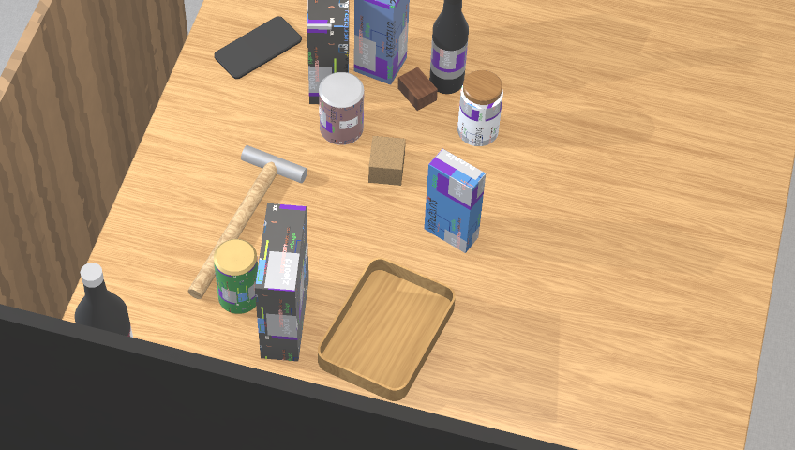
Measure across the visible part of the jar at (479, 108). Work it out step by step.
Real size ≈ 6.7 cm
Endpoints: (459, 106), (500, 110)
Size in the image = √((500 - 459)² + (110 - 106)²) = 41 px
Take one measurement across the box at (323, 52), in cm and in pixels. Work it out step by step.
Real size ≈ 6.6 cm
Endpoints: (307, 52), (348, 52)
Size in the image = 348 - 307 = 41 px
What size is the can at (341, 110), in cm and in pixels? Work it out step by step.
Real size ≈ 12.4 cm
Endpoints: (341, 72), (341, 144)
Size in the image = 144 - 72 = 72 px
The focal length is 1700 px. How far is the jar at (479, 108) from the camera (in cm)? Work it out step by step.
Distance = focal length · real size / size in the image = 1700 · 6.7 / 41 = 277.8 cm
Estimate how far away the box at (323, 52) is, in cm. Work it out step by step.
Distance = focal length · real size / size in the image = 1700 · 6.6 / 41 = 273.7 cm
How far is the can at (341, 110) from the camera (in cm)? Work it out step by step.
Distance = focal length · real size / size in the image = 1700 · 12.4 / 72 = 292.8 cm
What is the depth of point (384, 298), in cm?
268.1
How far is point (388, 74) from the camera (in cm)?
290.3
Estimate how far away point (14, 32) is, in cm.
416.4
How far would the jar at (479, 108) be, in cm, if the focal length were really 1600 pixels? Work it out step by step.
Distance = focal length · real size / size in the image = 1600 · 6.7 / 41 = 261.5 cm
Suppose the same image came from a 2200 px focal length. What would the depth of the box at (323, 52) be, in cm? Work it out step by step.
Distance = focal length · real size / size in the image = 2200 · 6.6 / 41 = 354.1 cm
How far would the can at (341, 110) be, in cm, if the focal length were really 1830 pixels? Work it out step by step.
Distance = focal length · real size / size in the image = 1830 · 12.4 / 72 = 315.2 cm
